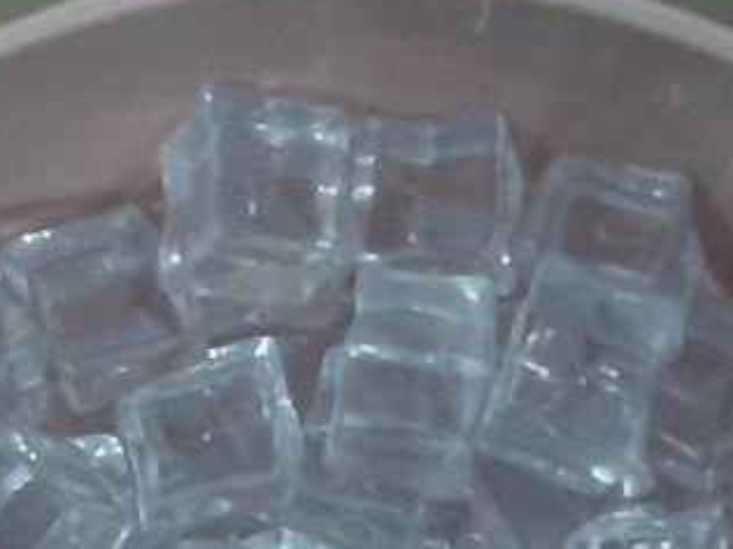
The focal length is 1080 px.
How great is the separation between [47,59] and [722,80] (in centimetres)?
7.8

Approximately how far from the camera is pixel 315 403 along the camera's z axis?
0.158 metres

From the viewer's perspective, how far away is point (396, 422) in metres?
0.156

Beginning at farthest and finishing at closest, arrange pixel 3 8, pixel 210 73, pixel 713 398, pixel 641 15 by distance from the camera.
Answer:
pixel 3 8
pixel 713 398
pixel 210 73
pixel 641 15

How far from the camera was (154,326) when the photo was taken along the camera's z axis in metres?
0.158

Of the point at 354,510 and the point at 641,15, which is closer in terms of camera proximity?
the point at 641,15

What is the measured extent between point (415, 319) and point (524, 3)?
0.052m

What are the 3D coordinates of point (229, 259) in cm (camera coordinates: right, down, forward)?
(-1.9, -0.2, 15.5)

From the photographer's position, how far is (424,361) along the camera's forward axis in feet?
0.508

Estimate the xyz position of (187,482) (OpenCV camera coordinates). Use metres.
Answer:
(-0.025, 0.030, 0.158)

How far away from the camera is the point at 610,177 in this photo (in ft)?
0.510

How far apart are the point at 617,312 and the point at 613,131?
0.026 meters

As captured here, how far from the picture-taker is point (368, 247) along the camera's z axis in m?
0.155

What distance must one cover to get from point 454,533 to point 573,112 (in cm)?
6.2

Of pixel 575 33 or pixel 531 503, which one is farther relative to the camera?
pixel 531 503

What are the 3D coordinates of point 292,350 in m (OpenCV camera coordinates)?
(-0.011, 0.011, 0.157)

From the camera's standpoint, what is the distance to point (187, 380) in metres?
0.159

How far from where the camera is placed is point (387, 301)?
0.155m

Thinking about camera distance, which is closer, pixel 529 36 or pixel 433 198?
pixel 529 36

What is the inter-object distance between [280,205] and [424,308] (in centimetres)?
2.5

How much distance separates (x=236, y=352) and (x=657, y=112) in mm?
68

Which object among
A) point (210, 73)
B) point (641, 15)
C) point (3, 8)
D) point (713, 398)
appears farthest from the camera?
point (3, 8)

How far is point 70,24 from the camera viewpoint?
0.398 feet
